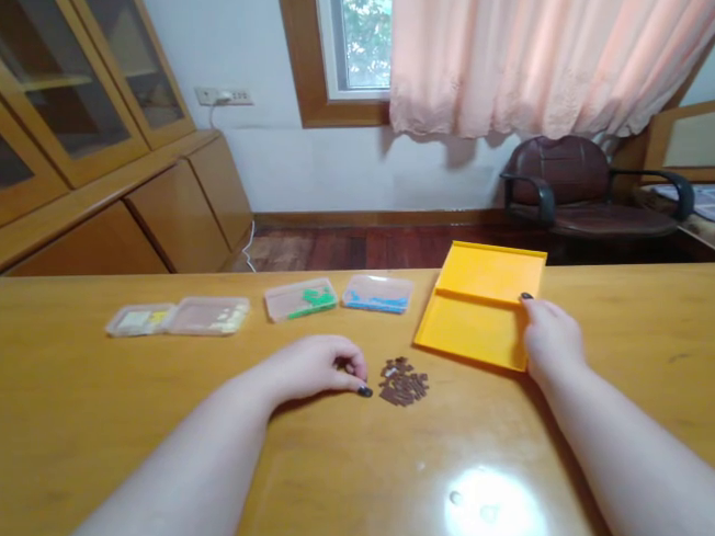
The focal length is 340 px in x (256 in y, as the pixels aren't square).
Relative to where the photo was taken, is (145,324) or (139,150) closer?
(145,324)

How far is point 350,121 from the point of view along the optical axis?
1.428 meters

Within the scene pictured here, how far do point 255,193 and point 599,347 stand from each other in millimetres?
1621

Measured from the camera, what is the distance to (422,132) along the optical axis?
1435 mm

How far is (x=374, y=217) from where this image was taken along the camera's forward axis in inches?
73.72

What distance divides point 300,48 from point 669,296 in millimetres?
1525

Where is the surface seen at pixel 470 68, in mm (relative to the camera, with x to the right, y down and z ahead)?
(429, -1008, 1153)

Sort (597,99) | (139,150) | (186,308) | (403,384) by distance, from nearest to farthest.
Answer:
(403,384)
(186,308)
(139,150)
(597,99)

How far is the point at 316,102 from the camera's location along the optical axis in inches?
53.37

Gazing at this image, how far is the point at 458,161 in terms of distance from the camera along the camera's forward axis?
156.2 centimetres

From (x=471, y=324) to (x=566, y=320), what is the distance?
107mm

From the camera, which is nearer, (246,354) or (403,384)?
(403,384)

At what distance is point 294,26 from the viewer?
1.134m

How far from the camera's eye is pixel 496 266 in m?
0.456

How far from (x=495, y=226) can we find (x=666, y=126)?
89.7 centimetres

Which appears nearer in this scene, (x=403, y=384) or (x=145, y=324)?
(x=403, y=384)

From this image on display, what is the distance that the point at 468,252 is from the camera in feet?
1.568

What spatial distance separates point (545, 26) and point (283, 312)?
1.545 meters

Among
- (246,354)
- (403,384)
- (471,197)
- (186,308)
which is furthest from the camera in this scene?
(471,197)

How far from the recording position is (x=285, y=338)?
48.3 centimetres

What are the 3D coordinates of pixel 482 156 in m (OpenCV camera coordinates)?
(0.602, -0.706, 1.532)

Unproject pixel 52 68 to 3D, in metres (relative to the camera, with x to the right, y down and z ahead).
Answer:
(-1.167, -1.012, 1.230)

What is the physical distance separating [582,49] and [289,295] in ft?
5.013
